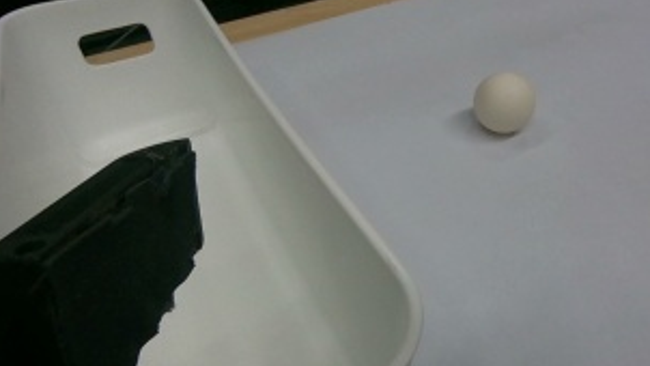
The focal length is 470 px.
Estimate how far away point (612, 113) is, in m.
0.334
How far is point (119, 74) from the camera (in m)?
0.295
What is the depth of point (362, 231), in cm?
12.7
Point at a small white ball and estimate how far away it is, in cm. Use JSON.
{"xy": [504, 102], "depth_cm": 29.4}
